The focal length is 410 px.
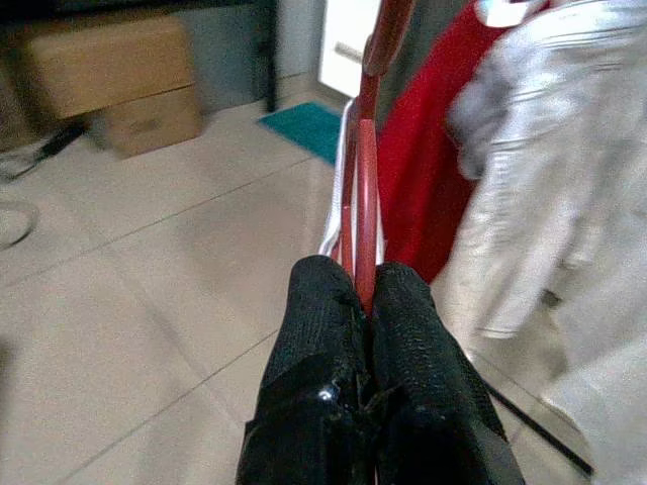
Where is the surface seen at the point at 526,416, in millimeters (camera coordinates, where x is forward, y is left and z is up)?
(897, -447, -389)

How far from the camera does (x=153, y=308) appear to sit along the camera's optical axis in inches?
39.43

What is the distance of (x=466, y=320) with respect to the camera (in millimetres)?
525

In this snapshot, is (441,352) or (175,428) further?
(175,428)

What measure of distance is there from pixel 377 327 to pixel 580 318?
78.4 cm

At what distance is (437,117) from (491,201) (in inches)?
5.01

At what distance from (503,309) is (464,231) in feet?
0.709

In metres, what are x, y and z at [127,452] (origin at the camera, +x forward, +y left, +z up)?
(0.790, 0.369, -0.408)

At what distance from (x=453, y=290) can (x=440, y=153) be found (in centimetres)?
17.5

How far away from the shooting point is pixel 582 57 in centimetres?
40.0

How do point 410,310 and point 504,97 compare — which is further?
point 504,97

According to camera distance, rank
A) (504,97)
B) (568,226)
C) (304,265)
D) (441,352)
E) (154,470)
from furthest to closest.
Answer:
(154,470)
(568,226)
(504,97)
(304,265)
(441,352)

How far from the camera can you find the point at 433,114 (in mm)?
490

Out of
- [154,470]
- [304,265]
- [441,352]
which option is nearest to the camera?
[441,352]

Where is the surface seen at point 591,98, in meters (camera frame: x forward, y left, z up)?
(0.456, -0.301, 0.156)

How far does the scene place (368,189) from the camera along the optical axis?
0.315ft

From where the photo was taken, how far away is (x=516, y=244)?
525 millimetres

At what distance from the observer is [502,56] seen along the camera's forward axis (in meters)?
0.404

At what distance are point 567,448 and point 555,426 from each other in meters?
0.045

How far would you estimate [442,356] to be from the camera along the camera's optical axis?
64mm

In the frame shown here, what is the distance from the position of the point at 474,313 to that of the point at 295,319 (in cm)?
49.8

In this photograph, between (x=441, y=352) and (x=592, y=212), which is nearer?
(x=441, y=352)

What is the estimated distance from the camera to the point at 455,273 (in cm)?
50.2
